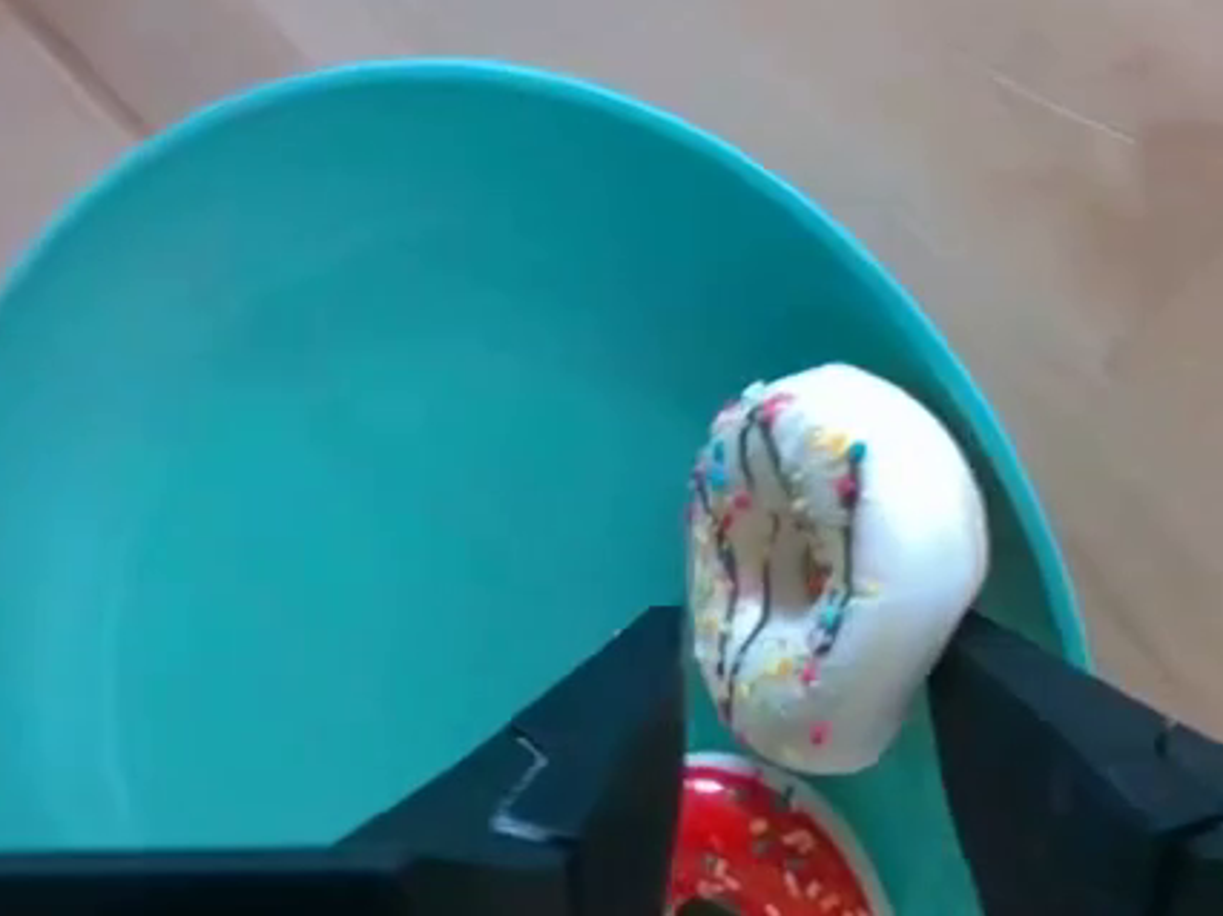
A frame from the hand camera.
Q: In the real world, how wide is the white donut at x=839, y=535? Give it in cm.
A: 3.2 cm
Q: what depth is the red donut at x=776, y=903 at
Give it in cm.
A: 12.3 cm
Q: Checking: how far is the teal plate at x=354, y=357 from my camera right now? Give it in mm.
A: 158 mm
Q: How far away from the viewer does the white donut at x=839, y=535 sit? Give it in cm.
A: 9.2 cm
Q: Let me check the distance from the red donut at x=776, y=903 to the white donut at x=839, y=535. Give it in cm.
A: 5.9 cm
